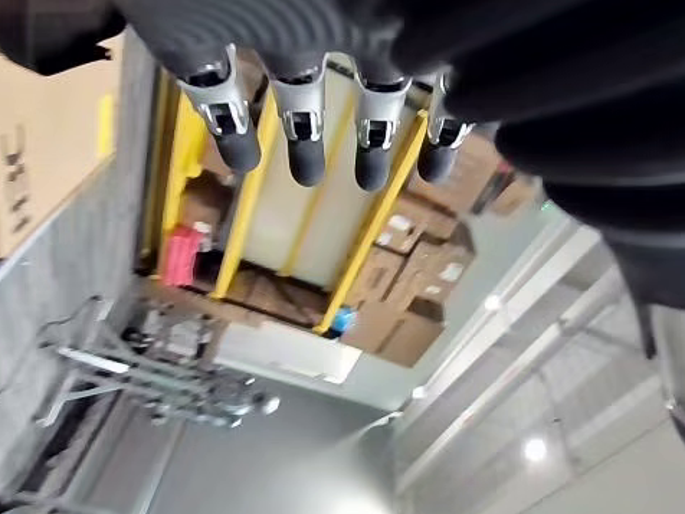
distance camera the spot at <618, 212>
Measure in mm. Format: JSON

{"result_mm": 67}

Figure out whether the spot at <241, 105> or the spot at <212, 48> is nearer the camera. Format: JSON

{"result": "spot at <212, 48>"}

What's nearer the camera in this picture, the spot at <41, 117> or the spot at <537, 164>? Format: JSON

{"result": "spot at <537, 164>"}

which one is more distant the spot at <400, 43> or the spot at <230, 97>
Format: JSON

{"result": "spot at <230, 97>"}

How far are the spot at <618, 212> and the spot at <400, 43> from each other (mm)? Format: JSON

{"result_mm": 42}

